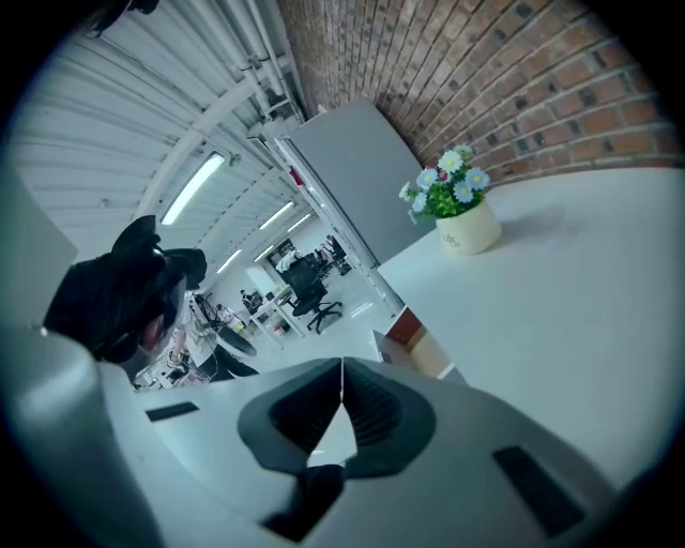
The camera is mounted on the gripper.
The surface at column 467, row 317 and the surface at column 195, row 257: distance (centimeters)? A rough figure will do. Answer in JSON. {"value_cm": 38}
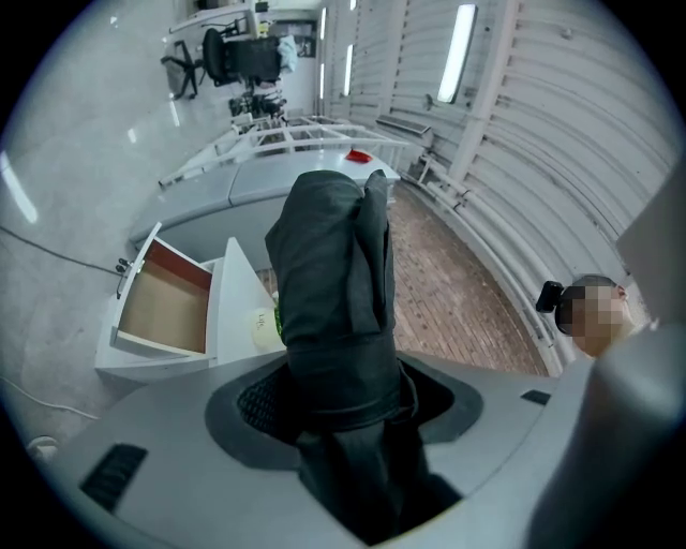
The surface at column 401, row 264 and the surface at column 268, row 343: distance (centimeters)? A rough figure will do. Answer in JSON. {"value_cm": 105}
